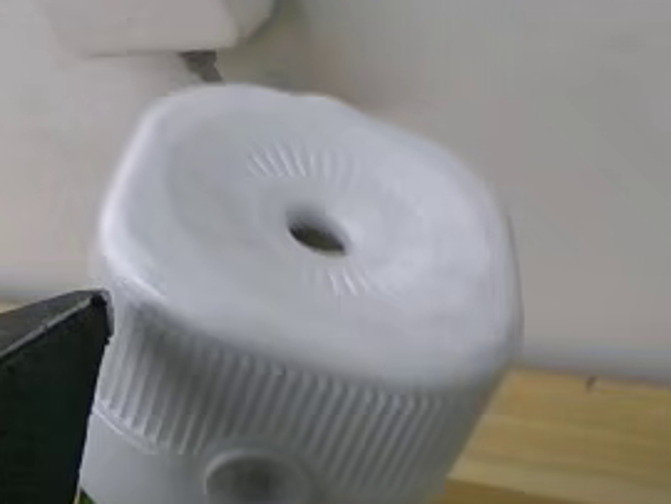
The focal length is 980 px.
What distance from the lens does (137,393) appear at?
11.1 centimetres

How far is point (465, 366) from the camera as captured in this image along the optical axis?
0.105 m

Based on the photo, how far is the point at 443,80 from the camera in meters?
0.309

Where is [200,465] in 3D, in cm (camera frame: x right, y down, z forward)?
(-1.6, 2.5, 11.5)

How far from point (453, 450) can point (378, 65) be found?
0.218m

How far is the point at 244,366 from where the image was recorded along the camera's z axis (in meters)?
0.107

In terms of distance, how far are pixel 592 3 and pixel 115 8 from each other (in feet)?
0.480

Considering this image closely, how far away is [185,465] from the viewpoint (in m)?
0.115

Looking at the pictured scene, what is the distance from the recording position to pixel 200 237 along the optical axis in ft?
0.377

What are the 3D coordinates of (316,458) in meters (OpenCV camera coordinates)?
(-0.002, 0.023, 0.111)

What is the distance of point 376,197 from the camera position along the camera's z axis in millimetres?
132

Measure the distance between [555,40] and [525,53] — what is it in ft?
0.035

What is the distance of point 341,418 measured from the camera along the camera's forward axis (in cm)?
10.7

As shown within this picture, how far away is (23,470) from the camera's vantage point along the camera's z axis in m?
0.080

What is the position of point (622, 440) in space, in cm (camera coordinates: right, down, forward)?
(10.9, 7.1, 36.8)
